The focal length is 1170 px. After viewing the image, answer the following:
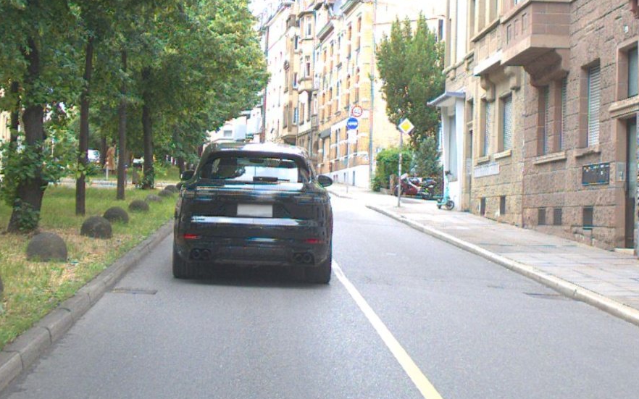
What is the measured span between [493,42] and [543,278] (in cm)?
1495

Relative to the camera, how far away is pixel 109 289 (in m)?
12.8

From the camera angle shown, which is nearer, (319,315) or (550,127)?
(319,315)

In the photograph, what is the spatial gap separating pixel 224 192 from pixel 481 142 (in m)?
22.6

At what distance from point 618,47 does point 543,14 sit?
3.45 metres

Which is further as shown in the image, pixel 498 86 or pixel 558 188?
pixel 498 86

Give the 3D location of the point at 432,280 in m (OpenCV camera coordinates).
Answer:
(1.55, 1.06, 16.15)

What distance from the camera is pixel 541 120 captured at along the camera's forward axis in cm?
2795

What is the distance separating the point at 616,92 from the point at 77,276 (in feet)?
40.9

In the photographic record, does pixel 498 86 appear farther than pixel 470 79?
No

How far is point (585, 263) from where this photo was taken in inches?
747

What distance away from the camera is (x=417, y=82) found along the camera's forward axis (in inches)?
2346

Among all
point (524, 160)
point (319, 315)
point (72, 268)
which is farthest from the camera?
point (524, 160)

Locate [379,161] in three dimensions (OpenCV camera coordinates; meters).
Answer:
(3.11, -1.89, 60.05)

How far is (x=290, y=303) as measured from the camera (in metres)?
12.5

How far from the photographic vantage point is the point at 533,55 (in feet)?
86.2

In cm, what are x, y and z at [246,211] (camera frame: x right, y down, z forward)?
(-83, 14, 1336)

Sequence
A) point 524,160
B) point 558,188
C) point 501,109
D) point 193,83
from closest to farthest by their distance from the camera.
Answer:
point 558,188 → point 524,160 → point 501,109 → point 193,83

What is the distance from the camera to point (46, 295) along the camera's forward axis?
1088 cm

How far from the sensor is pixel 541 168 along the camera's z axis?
2769 cm

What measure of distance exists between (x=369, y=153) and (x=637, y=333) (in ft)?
200

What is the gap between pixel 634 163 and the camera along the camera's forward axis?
21730mm

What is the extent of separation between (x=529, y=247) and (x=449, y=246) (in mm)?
1856
